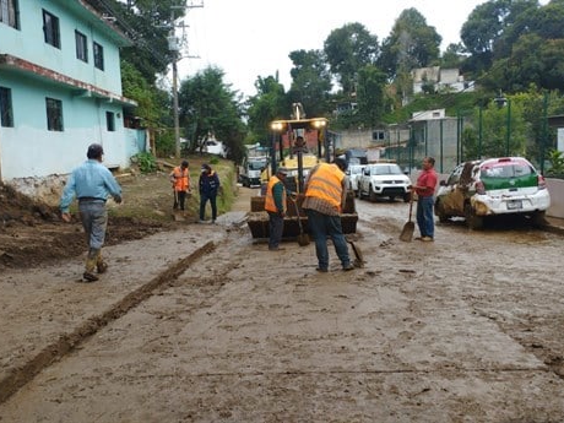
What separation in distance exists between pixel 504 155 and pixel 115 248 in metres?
15.1

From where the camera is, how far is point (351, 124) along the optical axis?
64402 mm

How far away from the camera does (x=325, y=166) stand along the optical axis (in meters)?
9.34

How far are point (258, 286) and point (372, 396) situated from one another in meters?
4.22

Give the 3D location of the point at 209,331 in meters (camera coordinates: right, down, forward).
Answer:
(-0.73, 1.21, 6.03)

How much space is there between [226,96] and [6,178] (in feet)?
93.6

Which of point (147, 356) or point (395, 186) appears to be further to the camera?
point (395, 186)

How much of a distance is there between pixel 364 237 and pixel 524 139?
33.1ft

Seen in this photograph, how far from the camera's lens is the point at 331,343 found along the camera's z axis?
5.46 meters

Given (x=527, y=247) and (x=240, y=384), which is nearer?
(x=240, y=384)

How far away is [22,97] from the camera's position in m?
15.4

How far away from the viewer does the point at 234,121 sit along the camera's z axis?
41665mm

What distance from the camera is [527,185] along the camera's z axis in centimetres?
1385

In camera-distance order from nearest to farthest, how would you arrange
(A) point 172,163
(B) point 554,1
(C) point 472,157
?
(C) point 472,157, (A) point 172,163, (B) point 554,1

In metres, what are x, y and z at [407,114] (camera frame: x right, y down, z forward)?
(14.09, -10.88, 68.00)

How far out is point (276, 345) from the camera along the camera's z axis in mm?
5466

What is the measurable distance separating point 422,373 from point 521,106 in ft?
85.7

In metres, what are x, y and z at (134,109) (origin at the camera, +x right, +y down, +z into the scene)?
(-7.91, -5.44, 31.91)

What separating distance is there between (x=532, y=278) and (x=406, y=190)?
16751mm

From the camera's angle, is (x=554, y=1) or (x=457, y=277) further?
(x=554, y=1)

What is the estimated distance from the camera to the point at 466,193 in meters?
14.8

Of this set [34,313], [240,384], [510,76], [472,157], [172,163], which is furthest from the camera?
[510,76]

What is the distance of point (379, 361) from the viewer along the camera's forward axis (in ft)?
16.3
